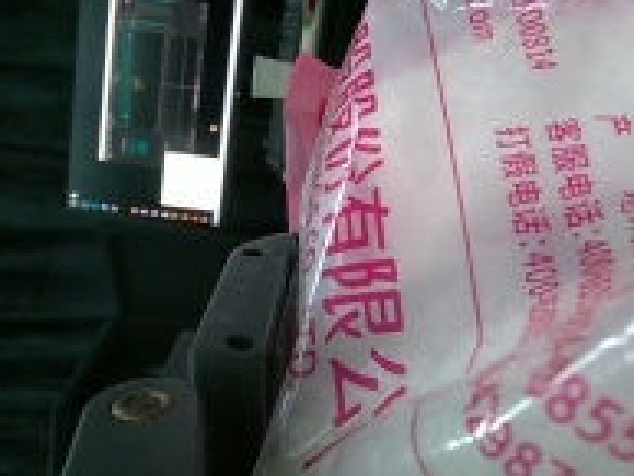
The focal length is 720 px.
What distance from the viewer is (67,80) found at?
218.0 centimetres

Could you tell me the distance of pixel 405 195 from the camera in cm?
11.0

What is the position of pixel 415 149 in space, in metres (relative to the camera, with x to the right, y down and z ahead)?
(0.016, -0.014, 0.118)

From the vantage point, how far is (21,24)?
2.15 metres

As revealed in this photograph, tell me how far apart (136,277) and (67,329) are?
381 mm

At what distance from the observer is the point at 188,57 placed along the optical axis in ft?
5.89

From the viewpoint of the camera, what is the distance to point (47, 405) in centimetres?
230.7

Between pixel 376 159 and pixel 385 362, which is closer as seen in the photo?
pixel 385 362

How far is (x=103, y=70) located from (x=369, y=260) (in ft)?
5.99

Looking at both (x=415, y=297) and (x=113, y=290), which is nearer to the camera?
(x=415, y=297)

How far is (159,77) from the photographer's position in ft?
5.91

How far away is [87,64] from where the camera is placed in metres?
1.80

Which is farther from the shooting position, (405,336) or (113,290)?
(113,290)

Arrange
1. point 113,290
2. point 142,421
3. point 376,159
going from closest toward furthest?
point 142,421 → point 376,159 → point 113,290

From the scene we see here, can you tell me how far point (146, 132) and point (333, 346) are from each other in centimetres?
180.2

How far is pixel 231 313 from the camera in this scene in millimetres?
96

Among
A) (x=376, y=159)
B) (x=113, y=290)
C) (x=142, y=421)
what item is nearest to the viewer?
(x=142, y=421)

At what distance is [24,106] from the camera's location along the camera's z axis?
2.19 metres

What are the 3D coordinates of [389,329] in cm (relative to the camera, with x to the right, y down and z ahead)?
(1.0, 1.2, 9.4)

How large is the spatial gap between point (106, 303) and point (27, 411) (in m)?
0.45

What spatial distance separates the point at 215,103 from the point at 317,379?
69.73 inches

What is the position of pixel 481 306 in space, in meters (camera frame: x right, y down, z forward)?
(0.022, 0.009, 0.094)

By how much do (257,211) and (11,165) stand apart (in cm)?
84.7
